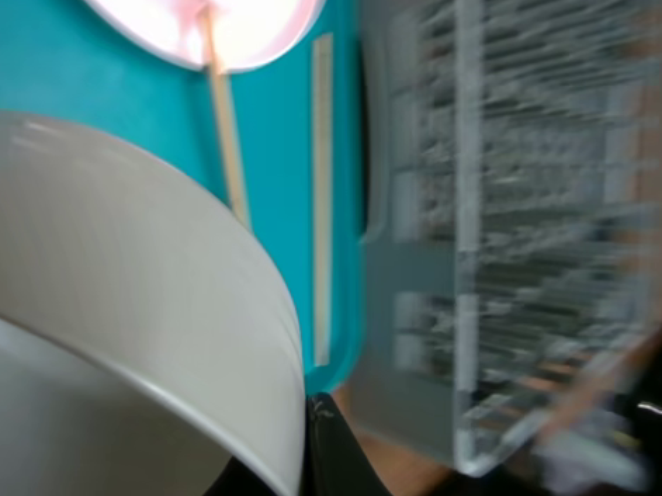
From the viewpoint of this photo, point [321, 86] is 328 mm away.
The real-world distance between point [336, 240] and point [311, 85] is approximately 115 mm.
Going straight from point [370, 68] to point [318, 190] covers 94 mm.
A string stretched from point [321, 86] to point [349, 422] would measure 270 mm.
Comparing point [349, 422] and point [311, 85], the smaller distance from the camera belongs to point [311, 85].
